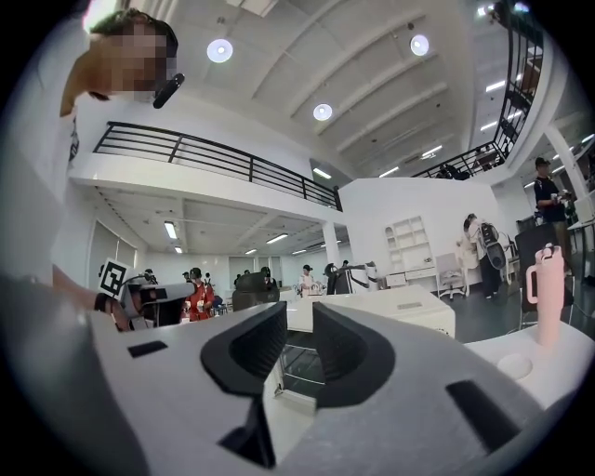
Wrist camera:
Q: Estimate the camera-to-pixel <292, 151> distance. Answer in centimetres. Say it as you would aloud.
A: Three hundred ninety-eight centimetres.
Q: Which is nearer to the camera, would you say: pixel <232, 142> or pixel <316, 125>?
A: Pixel <232, 142>.
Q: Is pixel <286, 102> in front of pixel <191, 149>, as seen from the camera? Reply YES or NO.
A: NO.
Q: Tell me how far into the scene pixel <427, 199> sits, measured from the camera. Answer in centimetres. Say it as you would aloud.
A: Two hundred fifty-five centimetres.
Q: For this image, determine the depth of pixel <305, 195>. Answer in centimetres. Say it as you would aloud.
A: Three hundred sixty-seven centimetres.
